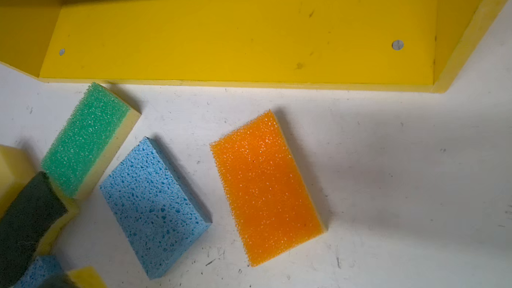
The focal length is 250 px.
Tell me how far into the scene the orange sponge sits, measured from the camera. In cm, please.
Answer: 22.0 cm.
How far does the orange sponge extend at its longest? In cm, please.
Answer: 11.4 cm.
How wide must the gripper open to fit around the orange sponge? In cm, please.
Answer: 7.0 cm.
